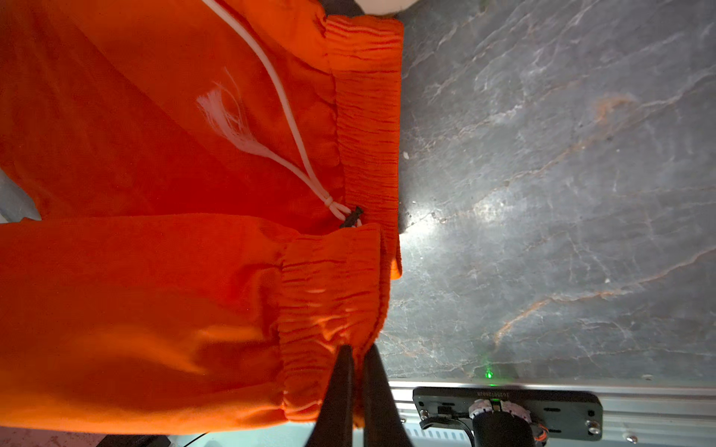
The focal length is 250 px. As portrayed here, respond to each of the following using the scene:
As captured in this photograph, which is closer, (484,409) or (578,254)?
(578,254)

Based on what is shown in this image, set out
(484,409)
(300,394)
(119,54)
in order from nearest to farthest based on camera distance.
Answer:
(300,394) → (119,54) → (484,409)

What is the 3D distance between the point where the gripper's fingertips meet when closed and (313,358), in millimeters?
19

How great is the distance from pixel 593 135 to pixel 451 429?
34.5cm

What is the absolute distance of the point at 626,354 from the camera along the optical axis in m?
0.24

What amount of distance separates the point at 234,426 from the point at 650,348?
1.136 ft

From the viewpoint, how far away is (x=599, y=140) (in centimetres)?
16.9

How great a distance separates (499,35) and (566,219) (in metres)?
0.14

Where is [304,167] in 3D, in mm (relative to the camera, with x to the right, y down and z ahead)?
(-39, -37, 199)

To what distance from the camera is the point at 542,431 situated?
0.960ft

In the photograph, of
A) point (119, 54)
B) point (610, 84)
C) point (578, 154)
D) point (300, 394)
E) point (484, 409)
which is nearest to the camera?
point (300, 394)

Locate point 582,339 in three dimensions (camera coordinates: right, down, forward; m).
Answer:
(0.221, 0.111, 0.242)

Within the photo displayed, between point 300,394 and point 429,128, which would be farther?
point 429,128

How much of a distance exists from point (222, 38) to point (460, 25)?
0.17m

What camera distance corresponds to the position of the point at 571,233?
20.0cm

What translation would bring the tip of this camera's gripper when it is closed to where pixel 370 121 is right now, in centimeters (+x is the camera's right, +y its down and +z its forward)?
(1.3, -11.2, 8.0)

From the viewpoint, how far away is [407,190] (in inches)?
8.53

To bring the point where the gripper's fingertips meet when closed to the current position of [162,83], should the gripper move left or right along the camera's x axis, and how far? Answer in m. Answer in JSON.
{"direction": "left", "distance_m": 0.154}

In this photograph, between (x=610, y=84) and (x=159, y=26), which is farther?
(x=159, y=26)

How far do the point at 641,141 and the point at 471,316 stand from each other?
186mm

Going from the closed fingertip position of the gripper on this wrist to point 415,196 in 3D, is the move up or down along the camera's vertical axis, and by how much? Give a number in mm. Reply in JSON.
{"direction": "up", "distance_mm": 68}

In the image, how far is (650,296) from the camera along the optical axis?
0.681 ft

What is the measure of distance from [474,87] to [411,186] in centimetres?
7.9

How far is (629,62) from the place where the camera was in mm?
148

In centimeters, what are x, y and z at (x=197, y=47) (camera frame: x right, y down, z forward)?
(-11.7, -11.9, 18.7)

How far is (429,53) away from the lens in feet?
0.56

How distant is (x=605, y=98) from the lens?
0.518 ft
